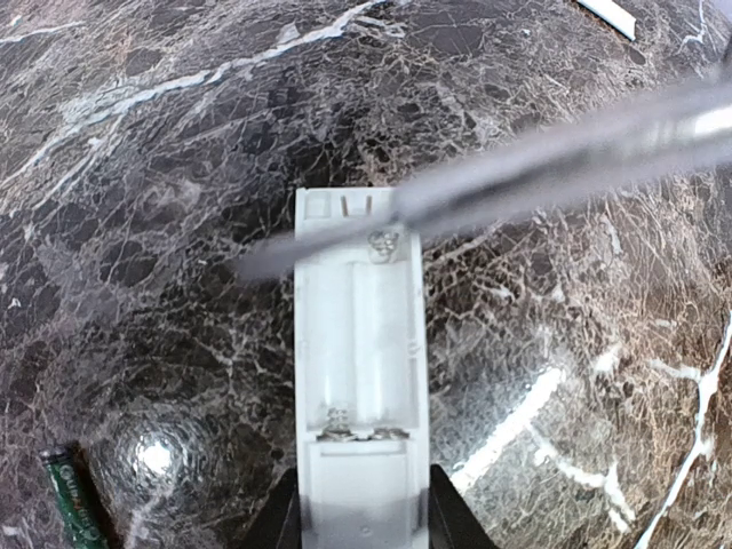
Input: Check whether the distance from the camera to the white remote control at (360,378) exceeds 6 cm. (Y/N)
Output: Y
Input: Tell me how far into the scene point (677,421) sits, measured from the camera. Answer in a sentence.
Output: The depth of point (677,421) is 11.1 cm.
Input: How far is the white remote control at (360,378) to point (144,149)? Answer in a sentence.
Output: In the real scene, the white remote control at (360,378) and point (144,149) are separated by 10.1 cm, point to point.
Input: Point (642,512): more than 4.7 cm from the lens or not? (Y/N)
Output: Y
